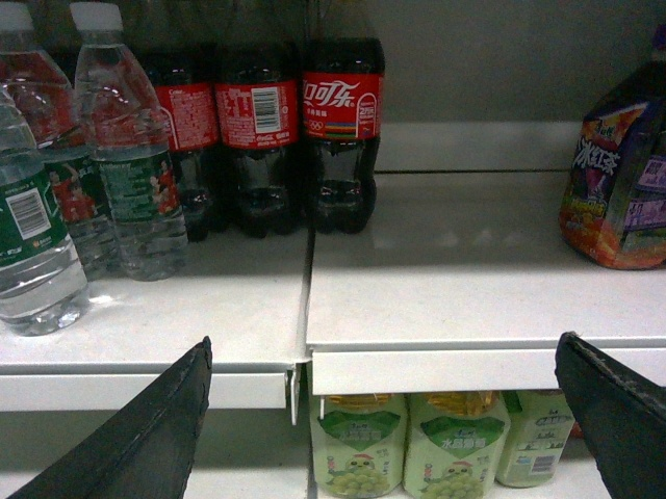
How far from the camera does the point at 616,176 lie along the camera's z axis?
34.5cm

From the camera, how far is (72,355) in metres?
0.297

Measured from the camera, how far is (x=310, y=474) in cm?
47.8

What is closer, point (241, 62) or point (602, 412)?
point (602, 412)

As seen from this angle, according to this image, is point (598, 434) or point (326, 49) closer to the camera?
point (598, 434)

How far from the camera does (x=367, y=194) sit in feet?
1.411

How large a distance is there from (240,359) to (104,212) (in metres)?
0.190

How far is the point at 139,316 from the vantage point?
1.097ft

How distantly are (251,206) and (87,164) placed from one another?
14.8cm

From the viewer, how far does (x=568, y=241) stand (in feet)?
1.318

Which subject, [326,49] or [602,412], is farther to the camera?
[326,49]

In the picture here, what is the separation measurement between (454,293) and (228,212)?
25.4cm

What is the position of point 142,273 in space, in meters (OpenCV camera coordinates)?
(-0.179, 0.014, 0.373)

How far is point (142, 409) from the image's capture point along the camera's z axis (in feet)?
0.245

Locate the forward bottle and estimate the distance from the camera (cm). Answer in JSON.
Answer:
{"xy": [32, 239], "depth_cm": 28.9}

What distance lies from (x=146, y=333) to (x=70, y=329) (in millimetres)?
61

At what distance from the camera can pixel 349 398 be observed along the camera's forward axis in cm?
36.8

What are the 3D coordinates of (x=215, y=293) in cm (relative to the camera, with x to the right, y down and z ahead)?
(-10.9, 3.1, 36.2)
